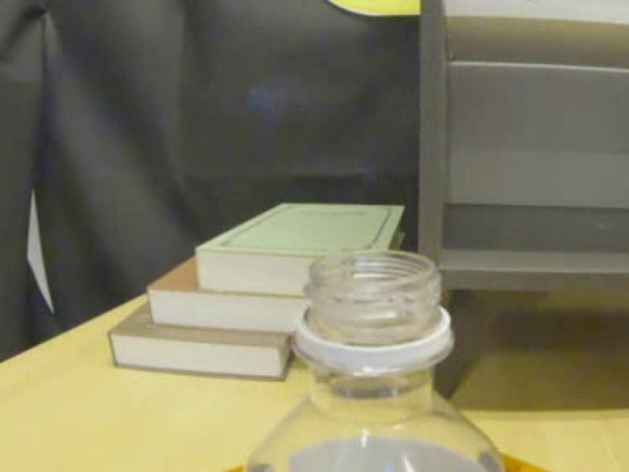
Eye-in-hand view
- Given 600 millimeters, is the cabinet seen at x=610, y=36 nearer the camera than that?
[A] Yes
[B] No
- A
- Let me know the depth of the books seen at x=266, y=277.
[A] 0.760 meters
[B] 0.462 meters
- B
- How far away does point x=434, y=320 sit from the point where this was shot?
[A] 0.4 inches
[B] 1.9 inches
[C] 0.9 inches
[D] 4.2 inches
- D
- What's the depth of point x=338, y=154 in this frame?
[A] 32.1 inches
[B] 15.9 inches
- A
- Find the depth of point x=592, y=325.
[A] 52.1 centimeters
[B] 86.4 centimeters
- A
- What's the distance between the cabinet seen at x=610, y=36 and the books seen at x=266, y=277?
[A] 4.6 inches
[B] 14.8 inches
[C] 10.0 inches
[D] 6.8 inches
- B
